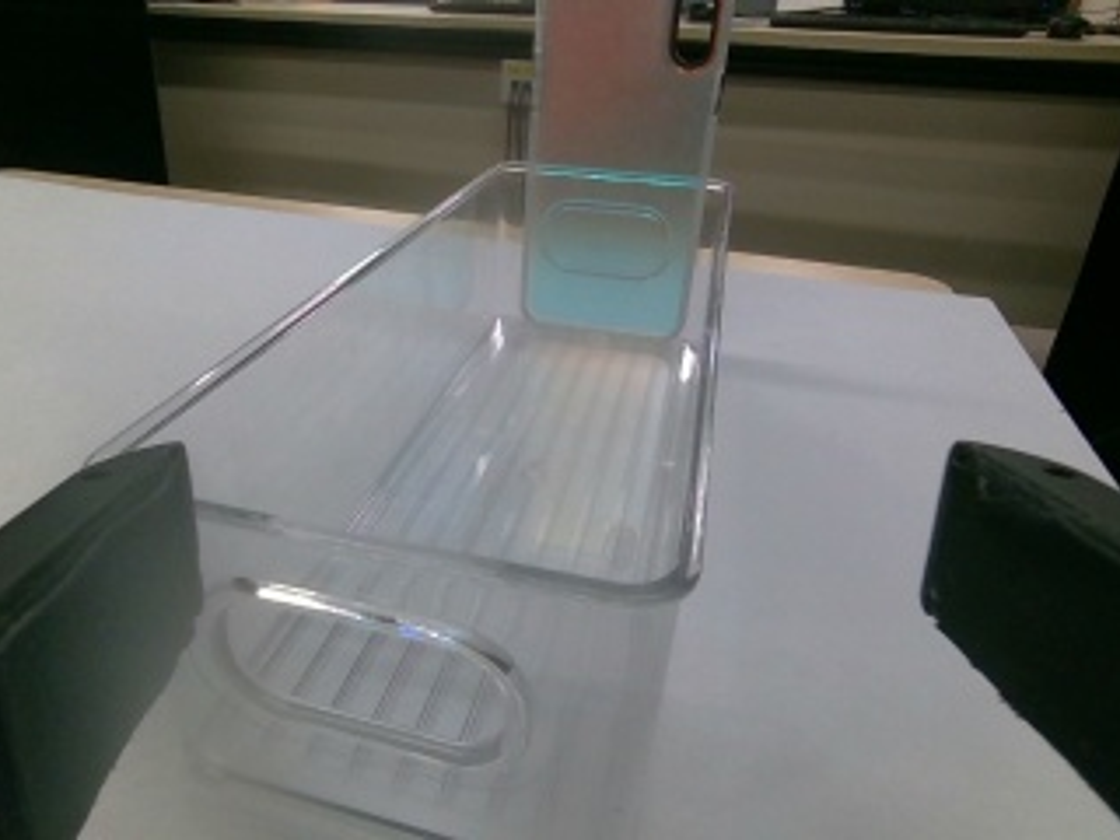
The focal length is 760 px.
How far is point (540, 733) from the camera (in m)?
0.12
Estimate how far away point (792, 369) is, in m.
0.32
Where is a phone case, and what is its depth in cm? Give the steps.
Position in the image: (621, 159)
Endpoints: (534, 155), (709, 170)
Size in the image = √((709 - 534)² + (170 - 155)²) = 176 px
Real size ≈ 7.2 cm
Depth = focal length × real size / size in the image = 760 × 7.2 / 176 = 31.1 cm
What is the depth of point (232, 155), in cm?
166.3
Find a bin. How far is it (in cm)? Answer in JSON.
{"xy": [488, 474], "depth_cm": 25.4}
